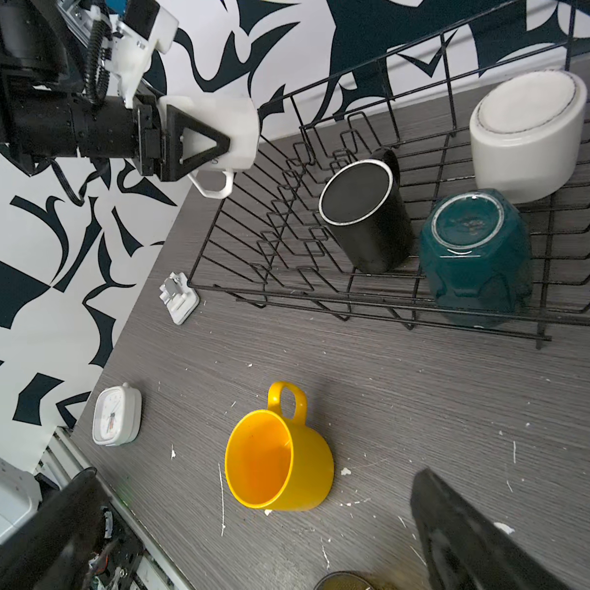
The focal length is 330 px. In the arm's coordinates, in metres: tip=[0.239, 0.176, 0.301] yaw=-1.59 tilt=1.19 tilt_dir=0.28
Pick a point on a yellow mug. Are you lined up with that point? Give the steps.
Yellow mug: pixel (277, 456)
Spot straight below the gripper: (455, 529)
Gap right in the picture ≈ -0.163 m
Gap up in the picture ≈ 0.072 m
Picture right, in the arm's axes = (cos(yaw), sin(yaw)) = (cos(-1.59), sin(-1.59)) = (-0.019, -1.000)
Picture up, in the arm's axes = (-sin(yaw), cos(yaw)) = (1.000, -0.019)
Move = gap right · picture right + gap up · picture up = -0.163 · (-0.019, -1.000) + 0.072 · (1.000, -0.019) = (0.075, 0.162) m
Goal = tip + move = (0.239, 0.176) + (0.075, 0.162) = (0.314, 0.338) m
Length of the move = √(0.075² + 0.162²) = 0.179 m
Lined up (within 0.02 m)? 0.179 ≥ 0.02, so no
